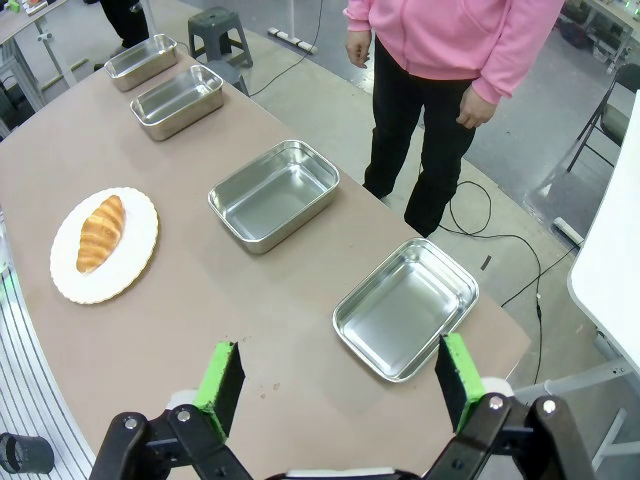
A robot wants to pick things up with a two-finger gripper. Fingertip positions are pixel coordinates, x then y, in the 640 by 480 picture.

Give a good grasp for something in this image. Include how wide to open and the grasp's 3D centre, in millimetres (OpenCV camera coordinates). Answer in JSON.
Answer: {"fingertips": [[295, 208], [317, 228]], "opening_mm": 51, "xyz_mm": [-22, -45, 552]}

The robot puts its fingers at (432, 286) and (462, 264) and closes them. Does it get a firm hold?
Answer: Yes

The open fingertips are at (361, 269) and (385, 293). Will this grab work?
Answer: Yes

